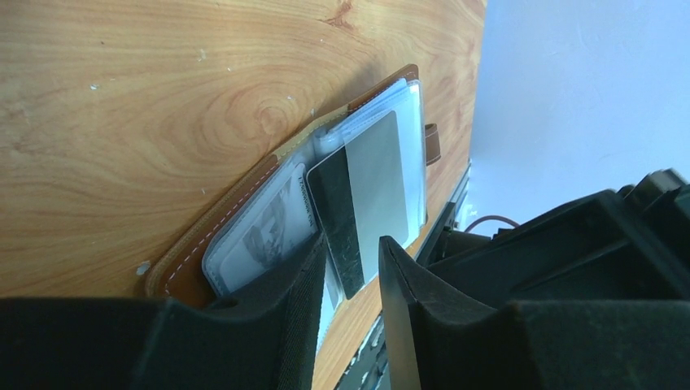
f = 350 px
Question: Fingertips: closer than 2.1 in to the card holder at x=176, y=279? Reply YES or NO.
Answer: NO

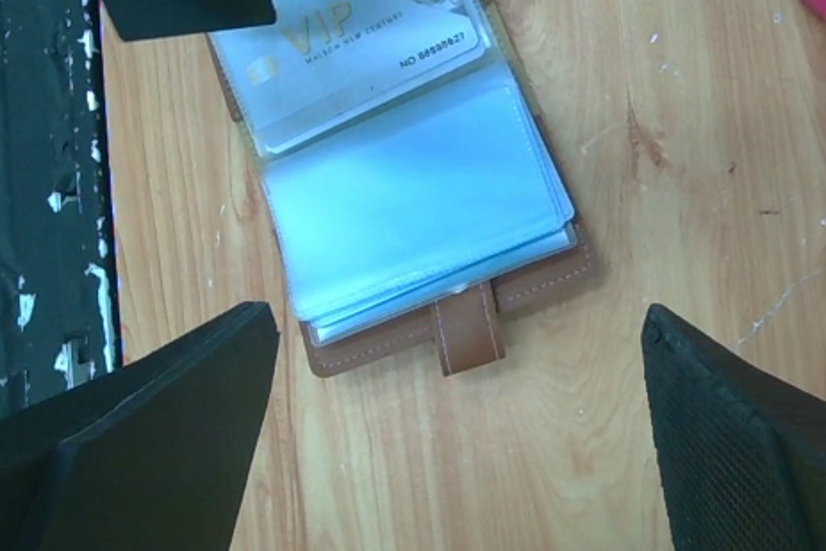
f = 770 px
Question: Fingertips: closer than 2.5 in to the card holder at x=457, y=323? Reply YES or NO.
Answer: NO

